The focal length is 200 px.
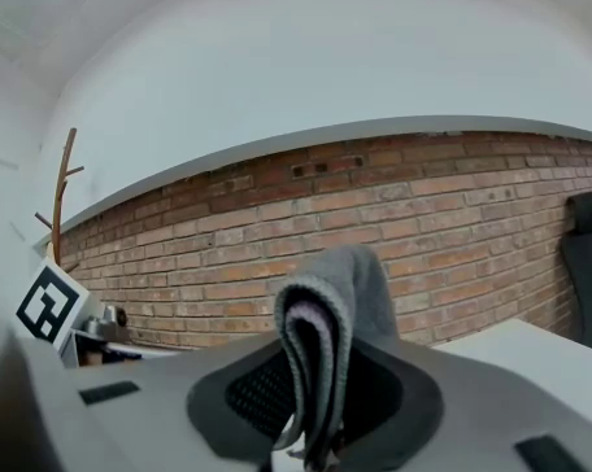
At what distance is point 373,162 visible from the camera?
0.569 metres

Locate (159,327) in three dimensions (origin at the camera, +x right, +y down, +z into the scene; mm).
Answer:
(-579, 380, 708)

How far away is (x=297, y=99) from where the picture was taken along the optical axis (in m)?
0.480

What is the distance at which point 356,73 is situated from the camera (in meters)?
0.450

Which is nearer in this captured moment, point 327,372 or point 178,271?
point 327,372

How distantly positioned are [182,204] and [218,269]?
11.64 inches

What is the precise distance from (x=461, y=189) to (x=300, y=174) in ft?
1.768

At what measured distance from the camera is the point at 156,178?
603mm

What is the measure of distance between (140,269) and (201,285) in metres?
0.347

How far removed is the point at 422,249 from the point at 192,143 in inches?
30.62

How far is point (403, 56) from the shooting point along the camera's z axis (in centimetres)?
42.2

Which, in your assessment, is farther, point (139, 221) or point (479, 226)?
point (139, 221)

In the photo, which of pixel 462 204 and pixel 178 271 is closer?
pixel 462 204

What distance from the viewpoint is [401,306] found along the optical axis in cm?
52.5

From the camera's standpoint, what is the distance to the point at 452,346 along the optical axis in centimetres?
45.3

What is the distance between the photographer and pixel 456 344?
17.91 inches

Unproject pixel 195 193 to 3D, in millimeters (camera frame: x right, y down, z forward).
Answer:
(-380, -156, 698)
